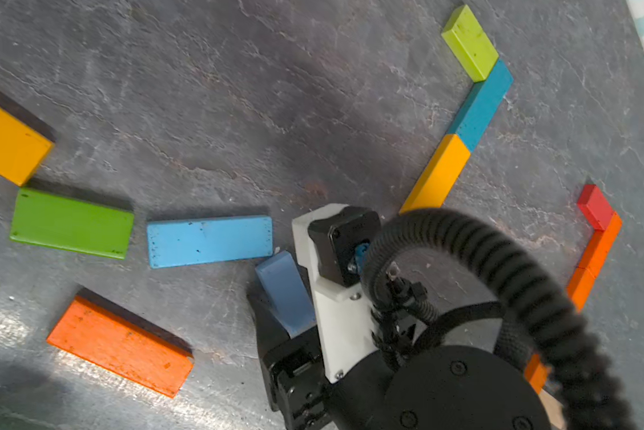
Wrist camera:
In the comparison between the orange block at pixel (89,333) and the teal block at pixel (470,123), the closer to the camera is the orange block.
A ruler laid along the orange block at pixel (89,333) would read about 9cm.
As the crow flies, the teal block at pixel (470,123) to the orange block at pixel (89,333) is 36cm.
